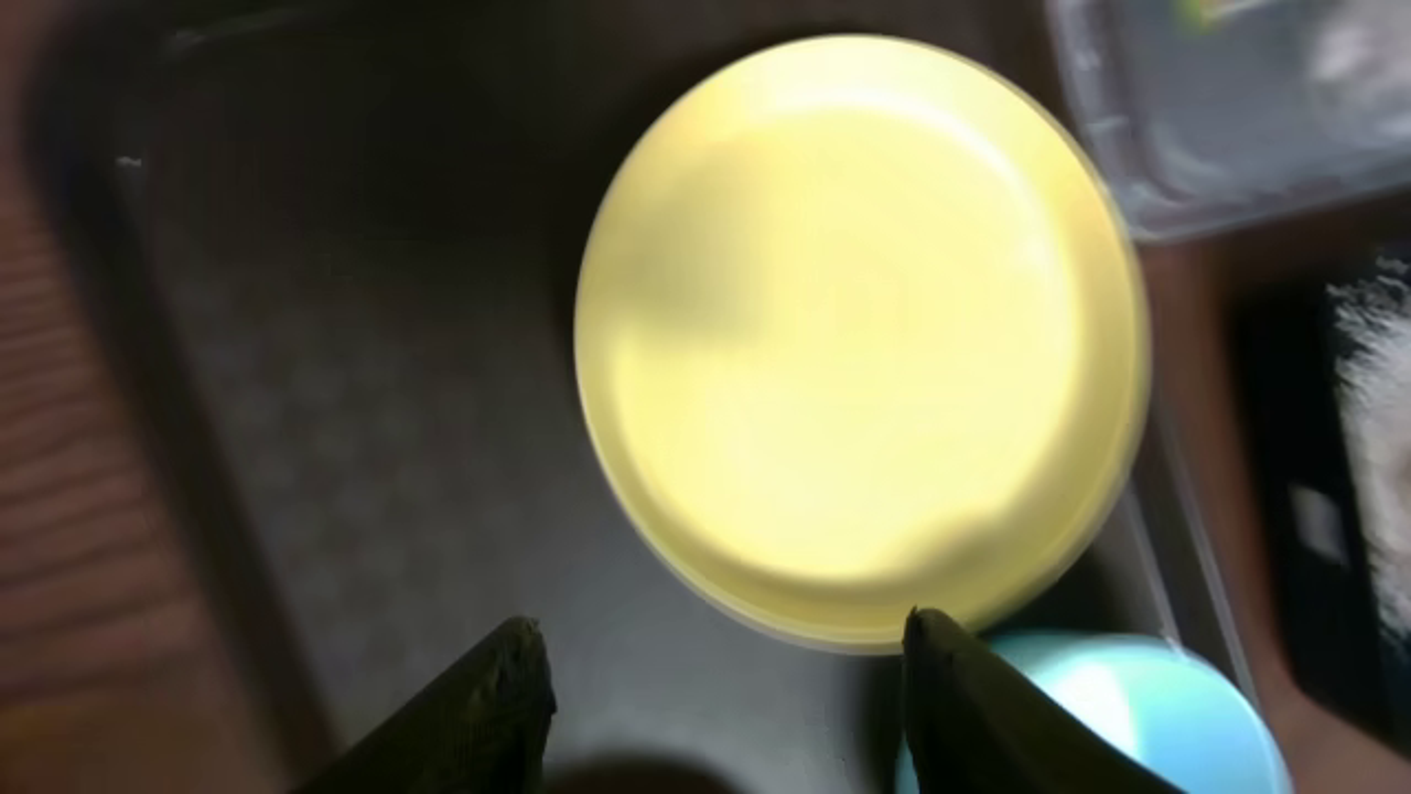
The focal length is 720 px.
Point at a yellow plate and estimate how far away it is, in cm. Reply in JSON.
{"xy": [860, 331], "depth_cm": 23.0}
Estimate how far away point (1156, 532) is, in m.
0.256
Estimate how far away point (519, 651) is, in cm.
8.5
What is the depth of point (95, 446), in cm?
18.9
